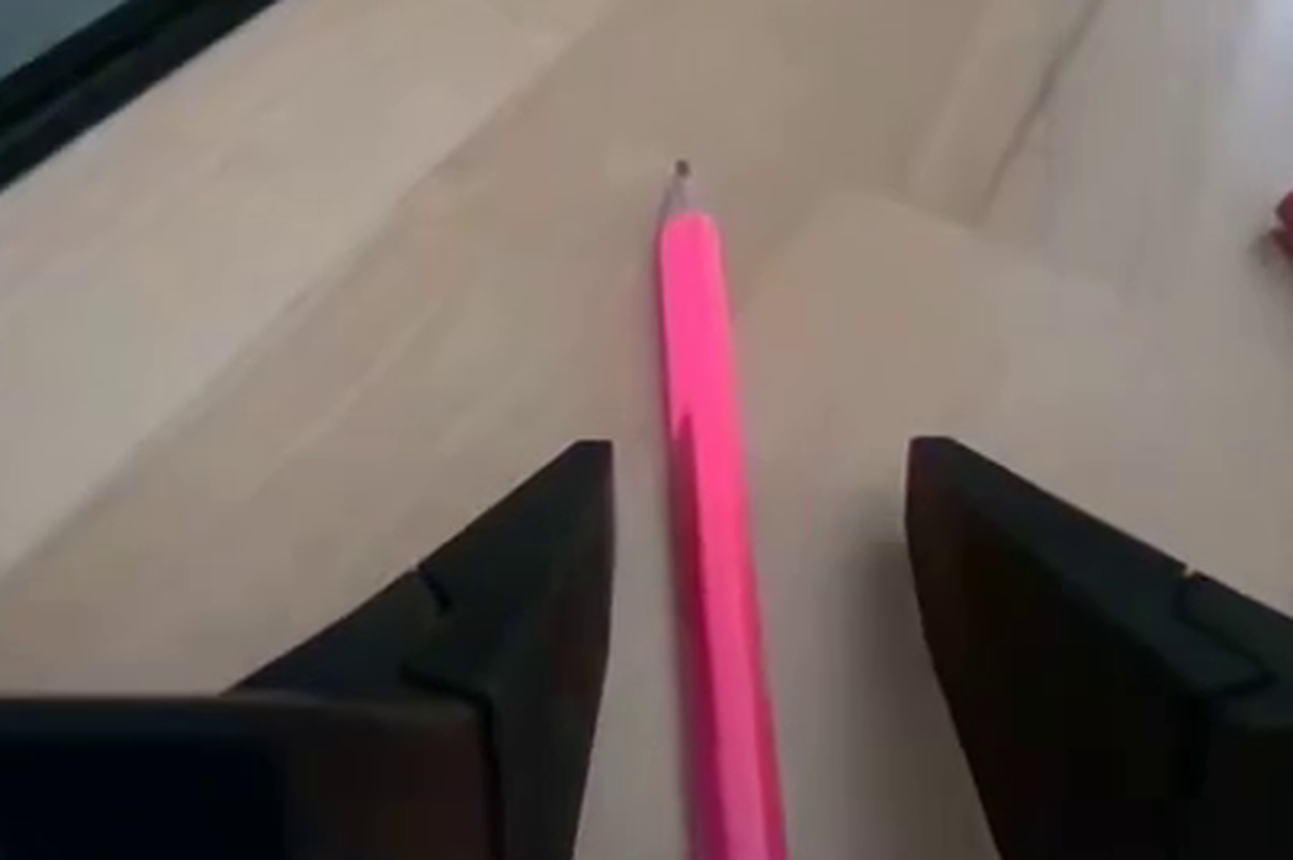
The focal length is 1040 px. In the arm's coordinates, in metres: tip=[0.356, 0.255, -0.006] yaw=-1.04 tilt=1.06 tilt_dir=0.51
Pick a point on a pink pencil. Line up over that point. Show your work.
Pink pencil: pixel (733, 765)
Going straight down, the gripper lands at: (752, 499)
Error right in the image ≈ -0.003 m
Error up in the image ≈ -0.027 m
Image right, in the arm's axes = (cos(yaw), sin(yaw)) = (cos(-1.04), sin(-1.04)) = (0.506, -0.862)
Image up, in the arm's axes = (-sin(yaw), cos(yaw)) = (0.862, 0.506)
Move = error right * image right + error up * image up = -0.003 * (0.506, -0.862) + (-0.027) * (0.862, 0.506) = (-0.025, -0.011) m
Target = tip + move = (0.356, 0.255) + (-0.025, -0.011) = (0.331, 0.244) m
Distance to move = sqrt((-0.025)^2 + (-0.011)^2) = 0.027 m
Already lined up (within 0.02 m)? 0.027 >= 0.02, so no
